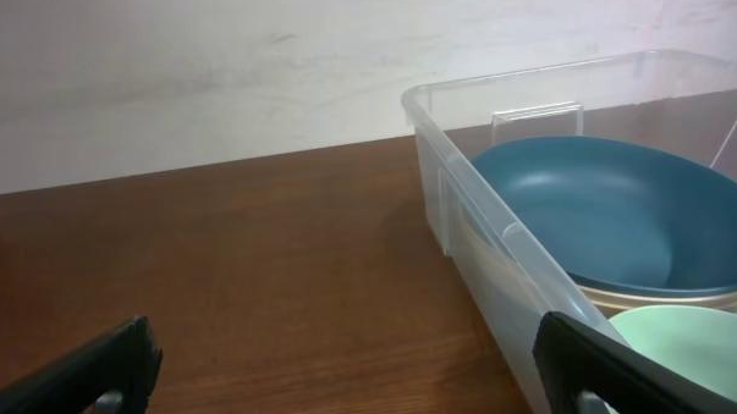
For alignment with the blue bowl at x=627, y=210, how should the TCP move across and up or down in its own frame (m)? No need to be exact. 0.25m right, then 0.09m down.
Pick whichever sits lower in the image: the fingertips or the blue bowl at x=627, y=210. The fingertips.
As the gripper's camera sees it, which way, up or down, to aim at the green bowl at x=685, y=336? Down.
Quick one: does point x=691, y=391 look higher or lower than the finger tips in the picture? Lower.
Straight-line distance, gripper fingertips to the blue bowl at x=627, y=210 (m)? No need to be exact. 0.35m.
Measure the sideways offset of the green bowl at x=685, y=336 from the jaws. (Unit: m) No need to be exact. 0.18m right.
